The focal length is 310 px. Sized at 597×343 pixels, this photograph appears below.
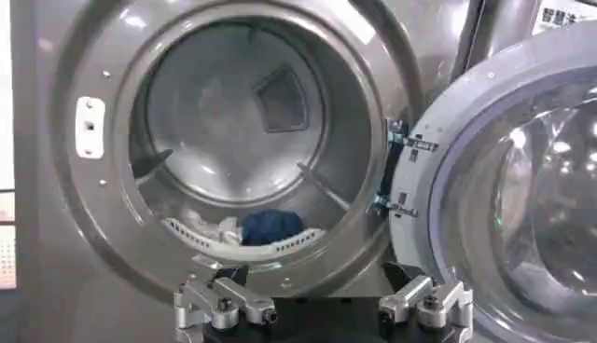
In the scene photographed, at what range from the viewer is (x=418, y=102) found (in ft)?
0.92

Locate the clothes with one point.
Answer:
(266,228)
